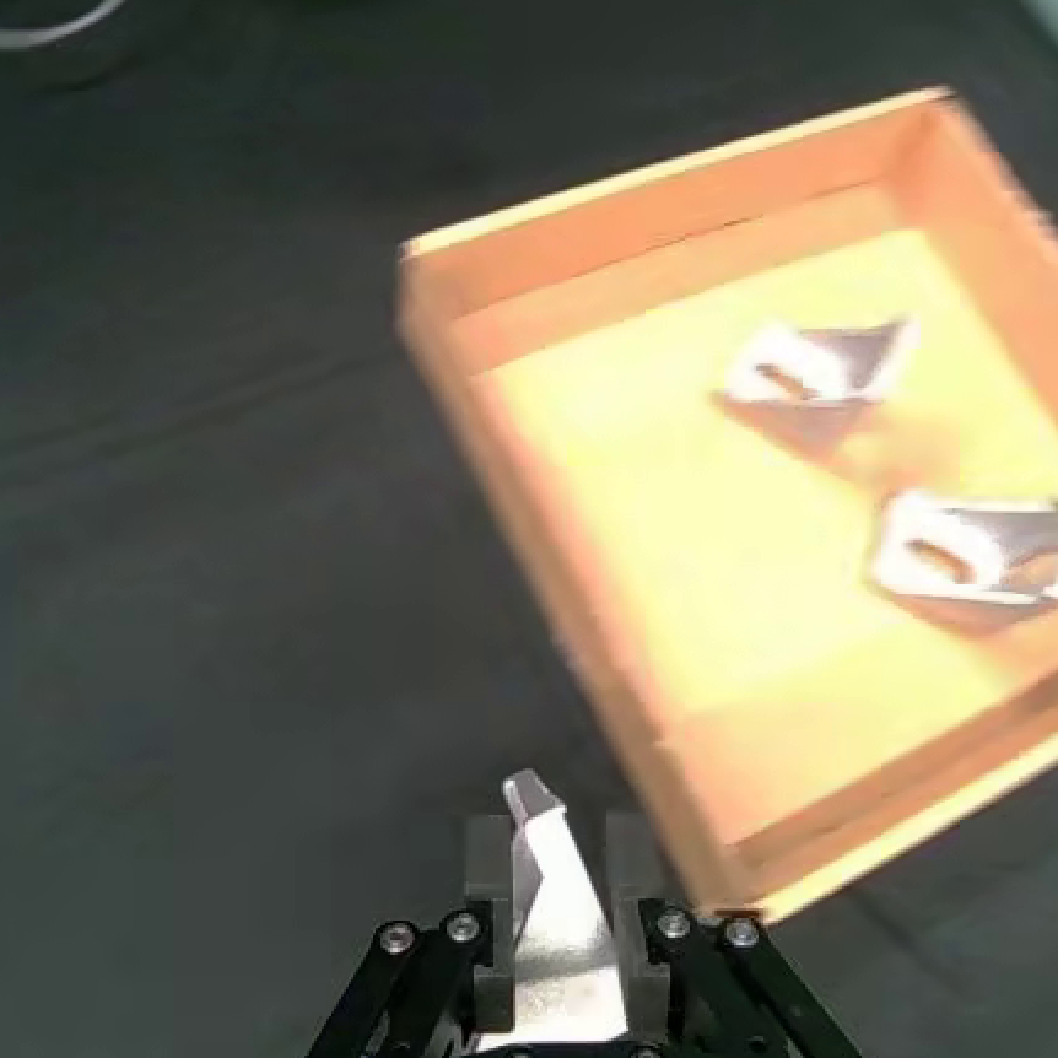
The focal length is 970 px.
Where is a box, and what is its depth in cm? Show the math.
Position in the image: (801, 727)
Opposite edges: (689, 157), (1019, 782)
Size in the image = sqrt((1019 - 689)**2 + (782 - 157)**2) = 707 px
Physical size ~ 20.1 cm
Distance = focal length * physical size / size in the image = 970 * 20.1 / 707 = 27.6 cm
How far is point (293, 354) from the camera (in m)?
0.30
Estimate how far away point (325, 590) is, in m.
0.27
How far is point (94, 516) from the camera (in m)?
0.27
